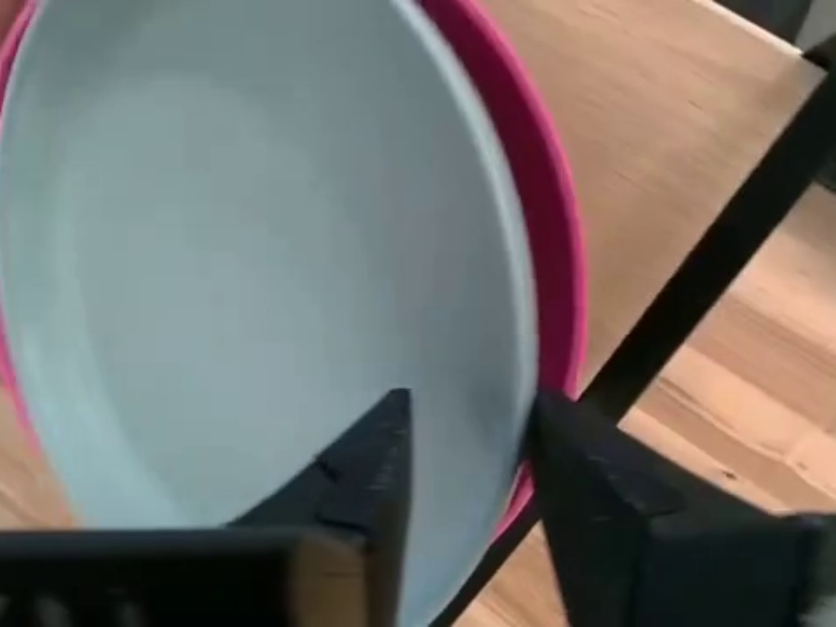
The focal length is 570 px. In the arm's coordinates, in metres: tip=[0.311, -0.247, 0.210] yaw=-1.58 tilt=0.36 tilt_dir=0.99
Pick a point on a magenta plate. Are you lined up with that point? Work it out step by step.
Magenta plate: pixel (556, 262)
Spot straight below the gripper: (476, 401)
Error right in the picture ~ 0.013 m
Error up in the picture ~ 0.026 m
Picture right, in the arm's axes = (cos(yaw), sin(yaw)) = (cos(-1.58), sin(-1.58)) = (-0.009, -1.000)
Picture up, in the arm's axes = (-sin(yaw), cos(yaw)) = (1.000, -0.009)
Move = error right * picture right + error up * picture up = 0.013 * (-0.009, -1.000) + 0.026 * (1.000, -0.009) = (0.026, -0.013) m
New position = tip + move = (0.311, -0.247) + (0.026, -0.013) = (0.337, -0.260) m
Length of the move = sqrt(0.026**2 + (-0.013)**2) = 0.029 m
Lined up (within 0.02 m)? 0.029 >= 0.02, so no
